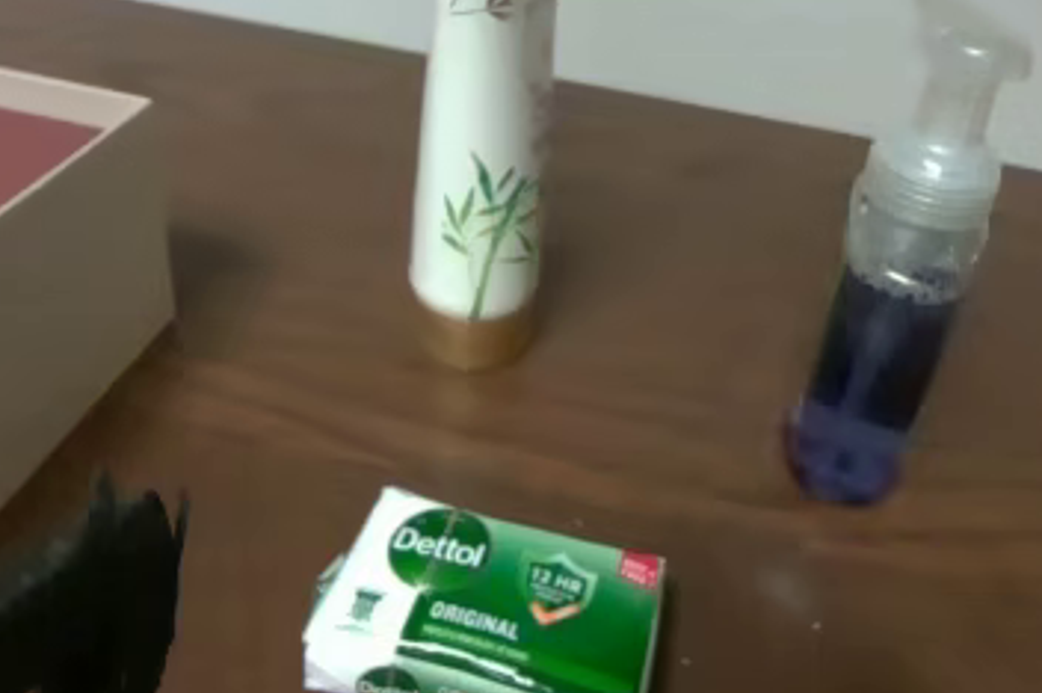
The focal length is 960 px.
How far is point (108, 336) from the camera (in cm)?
32.2
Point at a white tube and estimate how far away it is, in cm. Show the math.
Pixel: (483, 72)
Opposite edges: (427, 62), (551, 71)
Apparent span = sqrt((551 - 427)^2 + (71 - 62)^2) = 124 px
True span ≈ 4.1 cm
Depth = focal length * true span / apparent span = 960 * 4.1 / 124 = 31.7 cm
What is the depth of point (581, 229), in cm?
47.0
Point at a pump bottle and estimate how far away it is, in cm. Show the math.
Pixel: (901, 273)
Opposite edges: (844, 233), (970, 275)
Apparent span = sqrt((970 - 844)^2 + (275 - 233)^2) = 133 px
True span ≈ 4.1 cm
Depth = focal length * true span / apparent span = 960 * 4.1 / 133 = 29.6 cm
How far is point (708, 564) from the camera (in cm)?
30.8
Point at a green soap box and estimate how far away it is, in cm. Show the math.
Pixel: (498, 605)
Opposite edges: (317, 580), (658, 669)
Apparent span = sqrt((658 - 317)^2 + (669 - 580)^2) = 352 px
True span ≈ 9.2 cm
Depth = focal length * true span / apparent span = 960 * 9.2 / 352 = 25.1 cm
